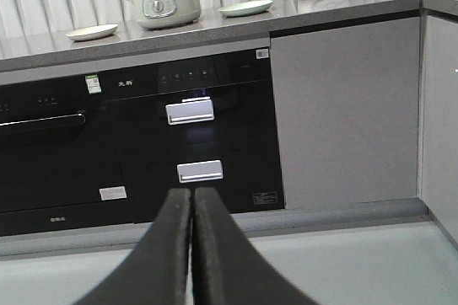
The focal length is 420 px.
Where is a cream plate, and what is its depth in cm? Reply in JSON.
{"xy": [87, 31], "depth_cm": 163.4}
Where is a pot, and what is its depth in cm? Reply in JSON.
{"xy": [171, 6], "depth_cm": 143.1}
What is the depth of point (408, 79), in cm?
136.0
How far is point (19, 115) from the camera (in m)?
1.508
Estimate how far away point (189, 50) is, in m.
1.378
